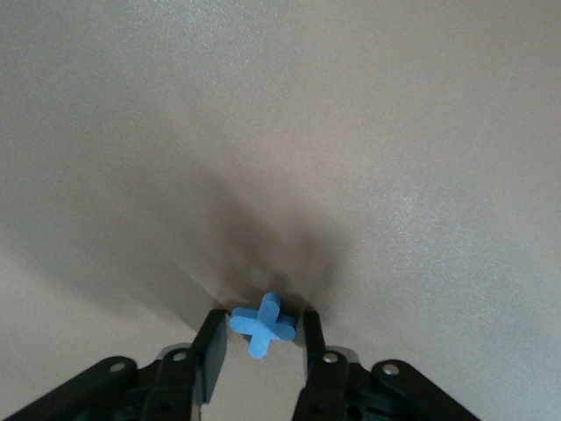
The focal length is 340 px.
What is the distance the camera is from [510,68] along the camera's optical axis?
126mm

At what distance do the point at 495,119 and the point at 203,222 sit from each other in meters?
0.124

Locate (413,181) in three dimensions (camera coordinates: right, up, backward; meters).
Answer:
(0.053, 0.014, -0.138)

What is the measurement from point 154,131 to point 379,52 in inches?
3.63

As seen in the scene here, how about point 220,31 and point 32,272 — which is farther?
point 32,272

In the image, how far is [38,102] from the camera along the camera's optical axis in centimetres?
13.3

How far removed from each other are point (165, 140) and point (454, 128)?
115mm

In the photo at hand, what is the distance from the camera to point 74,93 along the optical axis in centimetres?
13.2

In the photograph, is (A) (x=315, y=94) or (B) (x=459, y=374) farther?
(B) (x=459, y=374)

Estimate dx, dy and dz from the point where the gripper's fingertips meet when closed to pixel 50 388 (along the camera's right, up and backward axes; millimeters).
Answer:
(-106, -25, -4)

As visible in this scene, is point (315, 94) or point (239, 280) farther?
point (239, 280)

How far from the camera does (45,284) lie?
154 millimetres

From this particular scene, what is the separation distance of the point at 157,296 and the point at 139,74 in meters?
0.095

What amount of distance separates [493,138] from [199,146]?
11.7cm

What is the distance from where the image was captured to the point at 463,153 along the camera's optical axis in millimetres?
135

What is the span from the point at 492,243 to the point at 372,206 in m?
0.054

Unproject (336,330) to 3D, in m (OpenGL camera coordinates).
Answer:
(0.024, -0.054, -0.157)

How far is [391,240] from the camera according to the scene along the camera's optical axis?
145 millimetres

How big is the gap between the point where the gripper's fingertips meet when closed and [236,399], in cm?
3.3

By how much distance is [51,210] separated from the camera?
0.475 feet

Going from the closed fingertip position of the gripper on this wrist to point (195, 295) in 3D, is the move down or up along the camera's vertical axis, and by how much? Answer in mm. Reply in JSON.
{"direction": "up", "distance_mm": 26}

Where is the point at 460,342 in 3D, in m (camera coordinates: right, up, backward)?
(0.083, -0.060, -0.157)

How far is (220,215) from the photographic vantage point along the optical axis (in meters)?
0.144

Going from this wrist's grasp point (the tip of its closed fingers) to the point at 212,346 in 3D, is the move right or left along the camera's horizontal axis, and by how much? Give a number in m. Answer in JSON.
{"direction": "left", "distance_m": 0.018}

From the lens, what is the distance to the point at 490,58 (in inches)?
4.95
